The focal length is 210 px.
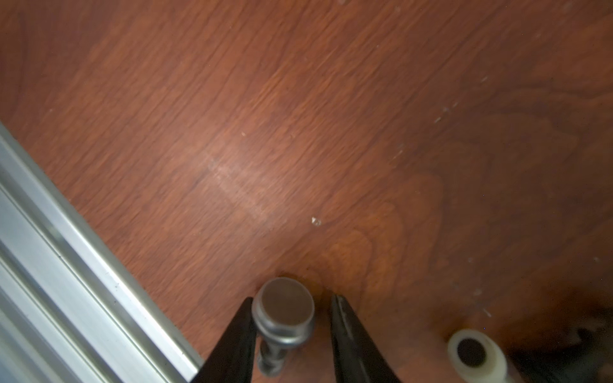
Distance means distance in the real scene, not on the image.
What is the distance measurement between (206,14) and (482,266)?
15.3 centimetres

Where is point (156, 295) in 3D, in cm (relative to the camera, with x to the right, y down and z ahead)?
(-6.9, 4.9, 10.6)

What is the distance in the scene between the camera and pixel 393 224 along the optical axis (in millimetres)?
91

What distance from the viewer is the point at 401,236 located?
0.299 feet

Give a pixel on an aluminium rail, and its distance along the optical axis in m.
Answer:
(66, 265), 0.109 m

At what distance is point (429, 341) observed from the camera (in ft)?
0.311

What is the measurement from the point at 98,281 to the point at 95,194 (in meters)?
0.042

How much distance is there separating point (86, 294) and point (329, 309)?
0.402 feet

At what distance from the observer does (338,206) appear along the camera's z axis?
0.303ft

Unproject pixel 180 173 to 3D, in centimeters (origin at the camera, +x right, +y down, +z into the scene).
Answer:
(-5.4, -0.7, 9.9)

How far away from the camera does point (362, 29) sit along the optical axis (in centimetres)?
8.6

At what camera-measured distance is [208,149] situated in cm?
9.7

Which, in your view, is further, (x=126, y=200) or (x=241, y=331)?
(x=126, y=200)

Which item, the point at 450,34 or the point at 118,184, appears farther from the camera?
the point at 118,184

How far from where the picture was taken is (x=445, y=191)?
3.47 inches

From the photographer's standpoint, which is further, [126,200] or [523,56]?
[126,200]

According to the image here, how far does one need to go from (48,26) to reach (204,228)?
0.113 m

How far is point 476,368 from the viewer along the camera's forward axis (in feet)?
0.263
